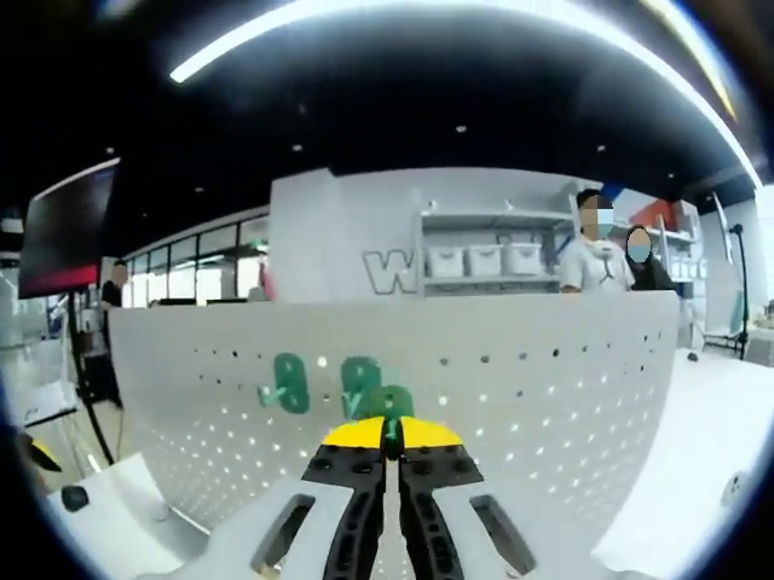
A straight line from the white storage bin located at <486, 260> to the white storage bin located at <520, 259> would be 0.287 meters long.
